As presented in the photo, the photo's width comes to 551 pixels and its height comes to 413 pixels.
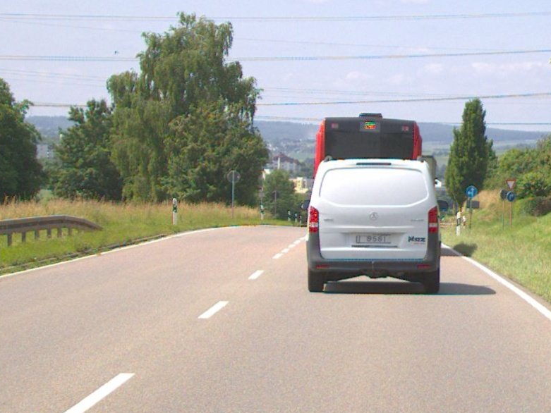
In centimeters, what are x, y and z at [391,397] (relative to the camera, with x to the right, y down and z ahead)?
(81, 133, 1689)

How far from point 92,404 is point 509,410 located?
9.06 feet

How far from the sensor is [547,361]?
66.6ft

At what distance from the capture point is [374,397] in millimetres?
17000

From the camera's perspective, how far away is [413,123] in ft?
182

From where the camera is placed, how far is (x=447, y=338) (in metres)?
23.3

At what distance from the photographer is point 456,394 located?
56.4ft

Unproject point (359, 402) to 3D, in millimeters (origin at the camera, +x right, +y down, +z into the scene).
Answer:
(573, 1325, 16479)

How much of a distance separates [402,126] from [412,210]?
2339 cm

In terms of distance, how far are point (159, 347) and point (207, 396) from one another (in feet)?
17.2

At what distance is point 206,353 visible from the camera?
20.9 m

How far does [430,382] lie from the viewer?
18.2 m

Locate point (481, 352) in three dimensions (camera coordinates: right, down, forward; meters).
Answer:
(1.81, 1.28, 21.28)

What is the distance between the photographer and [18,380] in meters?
18.3

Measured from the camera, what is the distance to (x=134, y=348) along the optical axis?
2175cm
